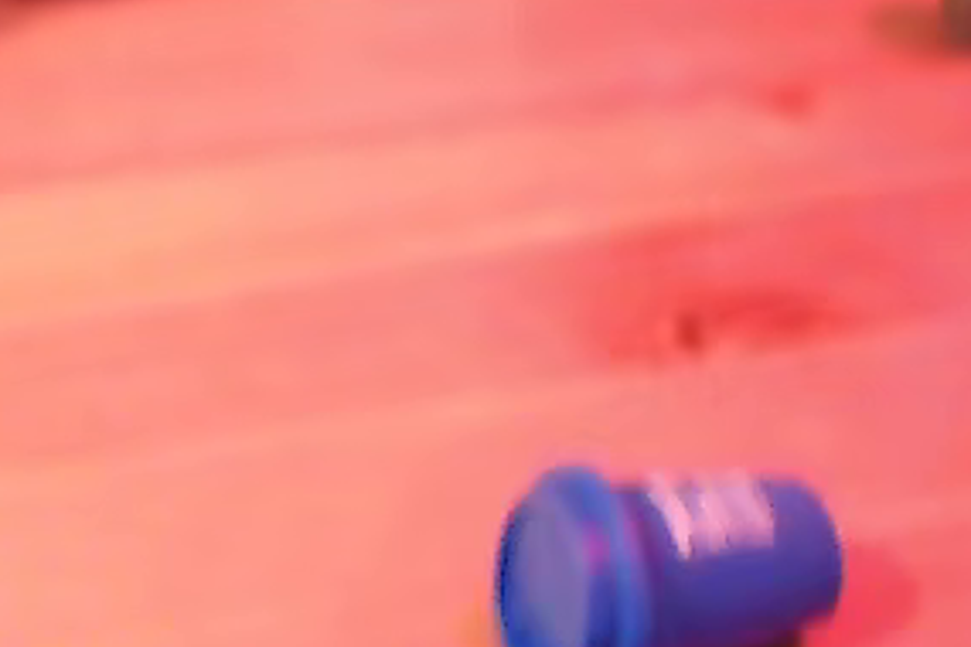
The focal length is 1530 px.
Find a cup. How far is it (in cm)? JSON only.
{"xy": [645, 587], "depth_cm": 20.3}
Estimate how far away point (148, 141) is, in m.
0.34
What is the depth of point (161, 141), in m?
0.34
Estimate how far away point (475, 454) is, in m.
0.27
